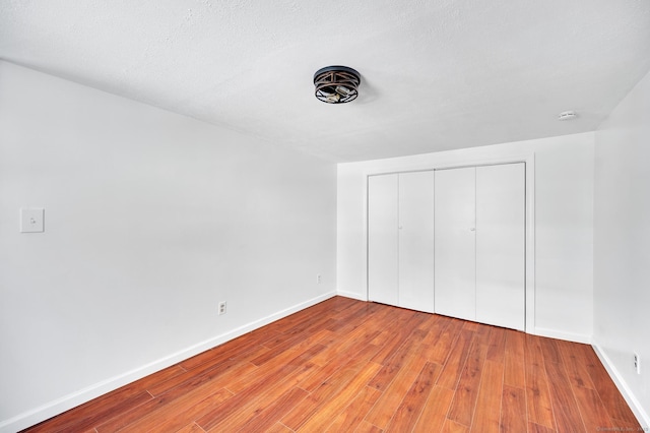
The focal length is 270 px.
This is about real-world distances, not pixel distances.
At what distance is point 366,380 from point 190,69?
251 centimetres

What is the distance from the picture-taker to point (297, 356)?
2477 millimetres

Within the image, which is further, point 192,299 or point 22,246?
point 192,299

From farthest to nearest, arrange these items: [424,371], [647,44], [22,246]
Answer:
1. [424,371]
2. [22,246]
3. [647,44]

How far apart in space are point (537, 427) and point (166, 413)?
2340 mm

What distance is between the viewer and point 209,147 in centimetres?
260

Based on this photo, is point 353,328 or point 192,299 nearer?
point 192,299

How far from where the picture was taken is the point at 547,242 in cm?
288

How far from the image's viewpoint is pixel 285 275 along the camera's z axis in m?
3.46

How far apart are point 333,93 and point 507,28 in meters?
0.92

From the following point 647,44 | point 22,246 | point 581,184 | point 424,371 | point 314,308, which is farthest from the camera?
point 314,308

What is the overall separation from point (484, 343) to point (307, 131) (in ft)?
9.32

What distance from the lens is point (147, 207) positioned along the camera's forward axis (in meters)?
2.15

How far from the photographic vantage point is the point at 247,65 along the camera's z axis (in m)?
1.56

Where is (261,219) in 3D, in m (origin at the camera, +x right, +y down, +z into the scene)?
(-0.74, 0.03, 3.12)

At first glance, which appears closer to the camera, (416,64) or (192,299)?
(416,64)

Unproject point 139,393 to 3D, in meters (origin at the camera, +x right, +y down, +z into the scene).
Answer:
(-1.33, 1.28, 1.93)

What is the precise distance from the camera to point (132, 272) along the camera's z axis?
2.06 m

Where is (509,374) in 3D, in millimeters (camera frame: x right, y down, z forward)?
(1511, 1295, 2193)

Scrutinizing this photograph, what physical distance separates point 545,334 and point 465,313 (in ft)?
2.55

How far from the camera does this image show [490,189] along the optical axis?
3.21 metres

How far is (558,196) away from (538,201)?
167mm

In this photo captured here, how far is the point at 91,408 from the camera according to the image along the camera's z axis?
1.78 metres
